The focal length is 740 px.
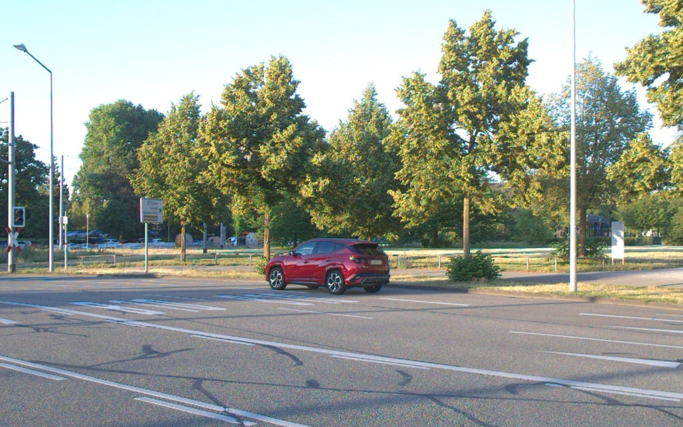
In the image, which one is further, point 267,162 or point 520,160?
point 267,162

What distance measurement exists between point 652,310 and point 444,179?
10854 mm

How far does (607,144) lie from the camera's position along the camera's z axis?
30.8 m

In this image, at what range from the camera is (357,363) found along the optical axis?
368 inches

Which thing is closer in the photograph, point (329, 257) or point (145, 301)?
point (145, 301)

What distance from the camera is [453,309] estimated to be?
57.6ft

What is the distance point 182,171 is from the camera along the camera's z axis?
43.3 m

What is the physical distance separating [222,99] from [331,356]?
24745mm

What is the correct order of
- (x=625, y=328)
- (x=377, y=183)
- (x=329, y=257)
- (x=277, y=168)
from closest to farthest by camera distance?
1. (x=625, y=328)
2. (x=329, y=257)
3. (x=277, y=168)
4. (x=377, y=183)

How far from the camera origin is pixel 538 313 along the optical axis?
16669 mm

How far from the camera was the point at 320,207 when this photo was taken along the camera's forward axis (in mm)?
34457

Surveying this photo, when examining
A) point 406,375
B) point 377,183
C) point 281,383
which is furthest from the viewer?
point 377,183

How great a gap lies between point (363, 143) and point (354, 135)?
84 centimetres

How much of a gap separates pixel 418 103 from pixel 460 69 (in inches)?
106

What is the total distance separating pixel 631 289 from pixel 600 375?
15526mm

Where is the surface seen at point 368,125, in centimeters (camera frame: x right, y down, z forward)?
(143, -440, 3921)

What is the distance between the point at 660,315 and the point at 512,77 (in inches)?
537

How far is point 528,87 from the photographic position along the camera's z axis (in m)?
25.6

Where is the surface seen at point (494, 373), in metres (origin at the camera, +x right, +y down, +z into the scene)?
(1.82, 1.82, 8.83)

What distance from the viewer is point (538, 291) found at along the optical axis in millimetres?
22332

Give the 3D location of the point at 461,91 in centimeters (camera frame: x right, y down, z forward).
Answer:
(405, -393, 2523)

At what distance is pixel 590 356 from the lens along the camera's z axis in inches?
400

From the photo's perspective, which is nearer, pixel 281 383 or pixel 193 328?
pixel 281 383
